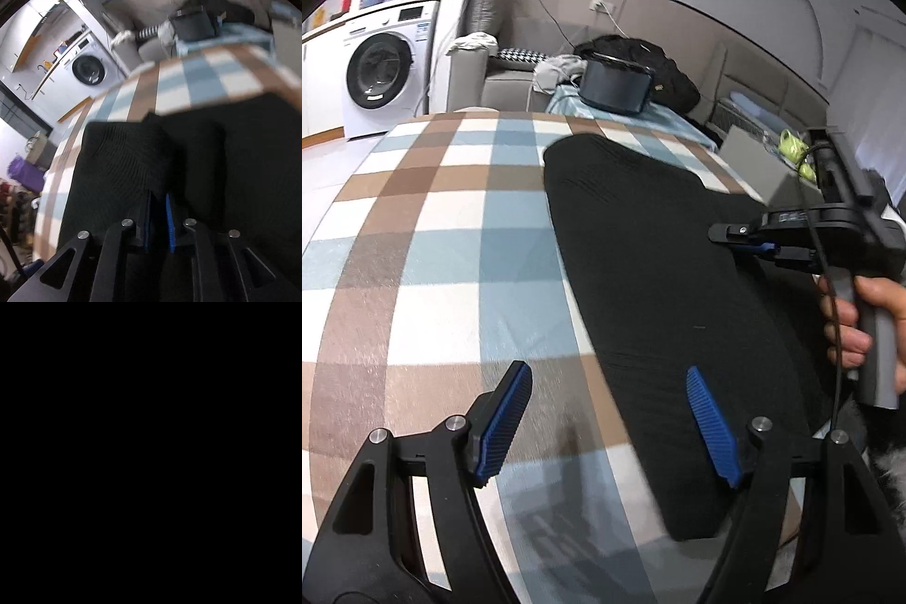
extra depth of point (773, 108) over the black knit garment @ (654, 279) - 81.9 inches
distance the black knit garment @ (654, 279) to the checked tablecloth @ (422, 241) - 9.0 inches
camera-to-checked tablecloth @ (422, 241) distance - 9.3 inches
